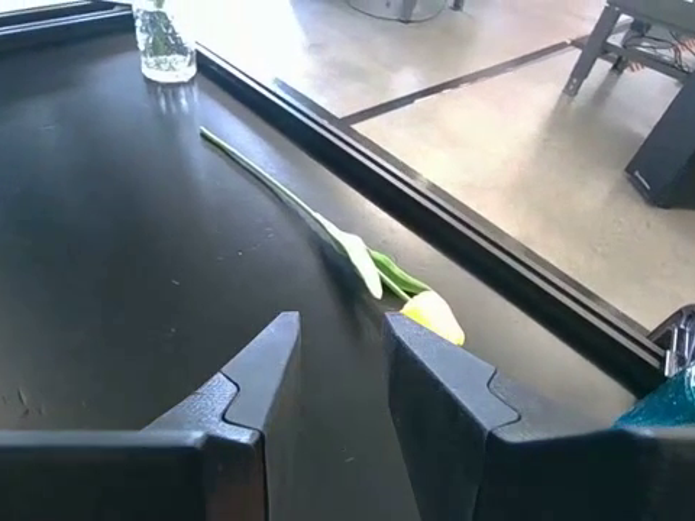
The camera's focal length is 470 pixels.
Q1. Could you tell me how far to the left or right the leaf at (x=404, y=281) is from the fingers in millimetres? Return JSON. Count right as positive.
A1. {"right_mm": 61}

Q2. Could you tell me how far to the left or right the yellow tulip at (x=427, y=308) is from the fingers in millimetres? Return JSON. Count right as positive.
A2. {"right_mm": 69}

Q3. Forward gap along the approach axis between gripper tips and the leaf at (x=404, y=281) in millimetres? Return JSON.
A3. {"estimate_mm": 226}

